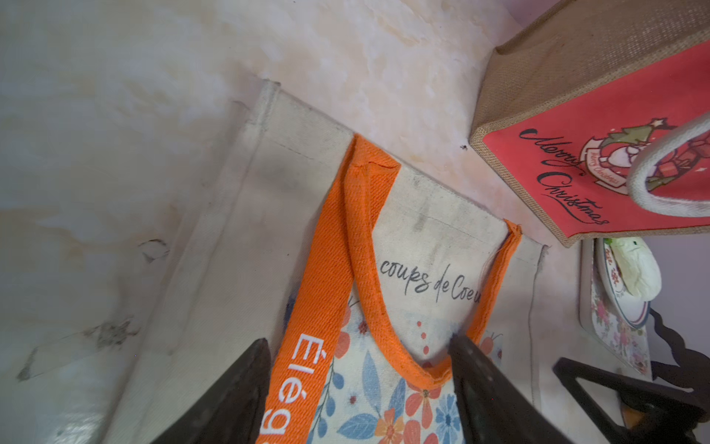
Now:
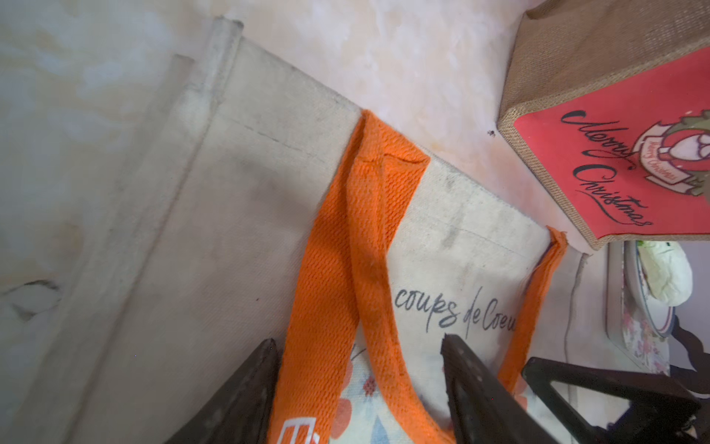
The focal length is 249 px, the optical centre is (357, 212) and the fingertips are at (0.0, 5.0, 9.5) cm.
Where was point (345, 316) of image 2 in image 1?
[344, 274]
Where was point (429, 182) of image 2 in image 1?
[401, 182]
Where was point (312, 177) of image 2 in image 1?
[321, 177]
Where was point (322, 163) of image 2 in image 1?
[328, 168]
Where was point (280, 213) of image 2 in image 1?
[301, 199]
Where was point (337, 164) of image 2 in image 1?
[337, 168]
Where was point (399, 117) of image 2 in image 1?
[385, 137]
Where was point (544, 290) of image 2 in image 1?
[502, 270]
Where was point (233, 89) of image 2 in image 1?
[273, 122]
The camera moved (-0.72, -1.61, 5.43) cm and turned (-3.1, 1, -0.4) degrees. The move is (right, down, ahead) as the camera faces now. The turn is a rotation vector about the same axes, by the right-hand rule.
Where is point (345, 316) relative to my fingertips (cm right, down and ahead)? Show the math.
Same point in image 1: (344, 274)
Lens distortion: small
Corrected for the turn = (344, 274) rotated by (3.1, -1, 0.4) degrees = (339, 260)
Disparity in y = 260 − 316 = -56 px
Pixels from centre = 260 − 212 = 48 px
Depth = (focal length × move down − pixels from centre × move ahead) / disparity = (249 × (-1.61) − 48 × 5.43) / (-56) = (-400.89 − 260.64) / (-56) = -661.53 / (-56) = 11.8 cm
Right of the camera ≈ -0.6 cm
Down from the camera ≈ 4.6 cm
From the fingertips = (right, down, depth) − fingertips = (-0.6, 4.6, 11.8) − (0.0, 5.0, 9.5) = (-0.6, -0.4, 2.3) cm
Would closing now pinch that exact spot? no
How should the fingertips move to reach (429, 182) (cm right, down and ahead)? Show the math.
Same point in image 1: (401, 182)
Lens distortion: small
Corrected for the turn = (401, 182) rotated by (3.1, -1, 0.4) degrees = (397, 169)
Disparity in x = 397 − 429 = -32 px
Pixels from centre = 397 − 357 = 40 px
Depth = (focal length × move right − pixels from centre × move ahead) / disparity = (249 × (-0.72) − 40 × 5.43) / (-32) = (-179.28 − 217.2) / (-32) = -396.48 / (-32) = 12.4 cm
Right of the camera = (x − centre x) × depth / focal length = (429 − 357) × 12.4 / 249 = 3.6 cm
Down from the camera = (y − centre y) × depth / focal length = (182 − 212) × 12.4 / 249 = -1.5 cm
From the fingertips = (right, down, depth) − fingertips = (3.6, -1.5, 12.4) − (0.0, 5.0, 9.5) = (3.6, -6.5, 2.9) cm
Would closing now pinch that exact spot? no
